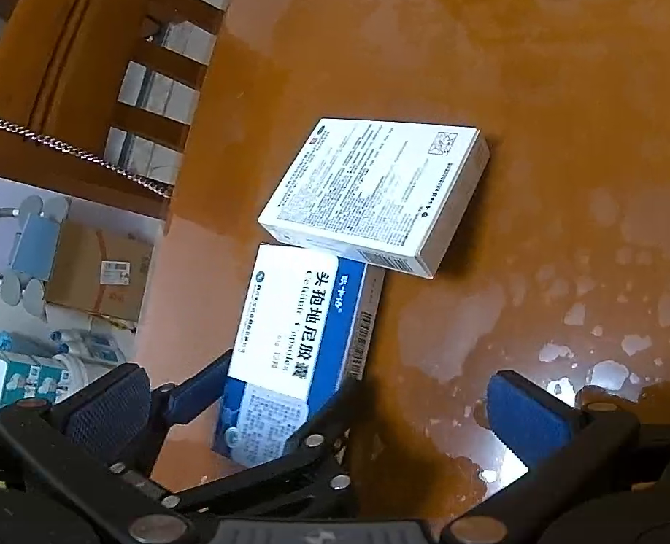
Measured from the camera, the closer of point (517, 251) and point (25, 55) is point (517, 251).
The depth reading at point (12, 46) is 45.5 centimeters.
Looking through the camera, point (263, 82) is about 35.9 centimeters away.
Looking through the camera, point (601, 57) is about 21.5 centimeters away.
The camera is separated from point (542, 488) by 6.6 centimeters.
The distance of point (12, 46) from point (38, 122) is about 9.2 centimeters.
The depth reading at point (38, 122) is 47.4 centimeters.
